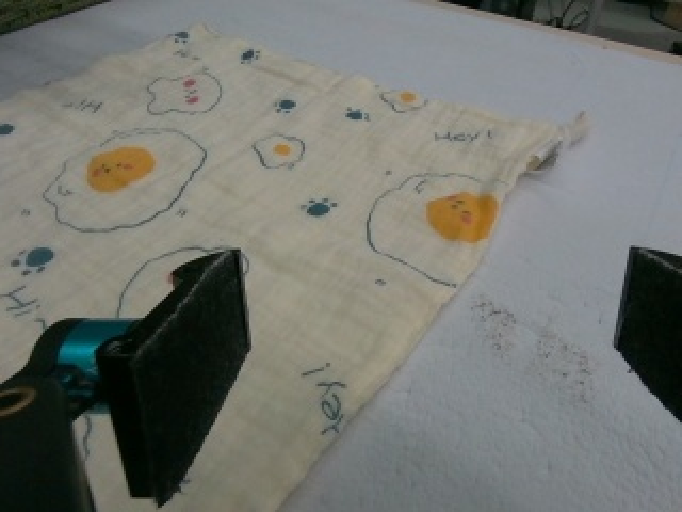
Q1. Depth-wise, the spot at pixel 610,229 or the spot at pixel 60,329: which comes first?
A1. spot at pixel 60,329

Q2. What's the difference between how far the spot at pixel 567,86 is and how far the spot at pixel 510,222 is from the camera? [cm] No need to be exact.
A2. 9

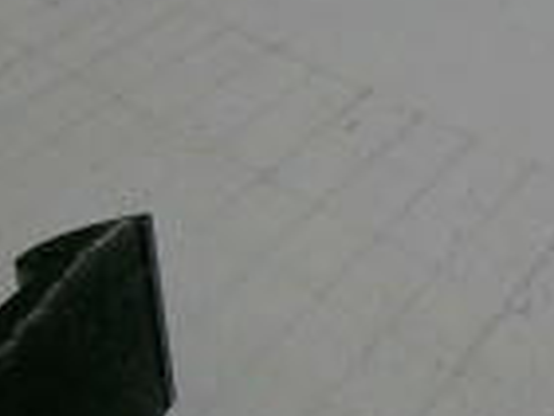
Q3. Depth-wise, the spot at pixel 465,374 or the spot at pixel 332,202: which comes first?
A3. spot at pixel 465,374

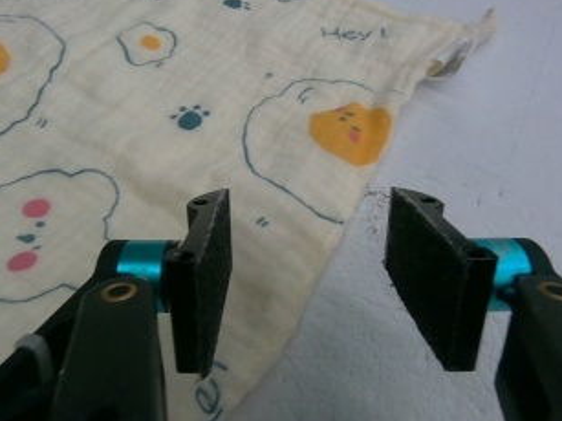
Q4. Depth-wise, the spot at pixel 114,269 or the spot at pixel 260,381: which comes first?
A4. spot at pixel 114,269

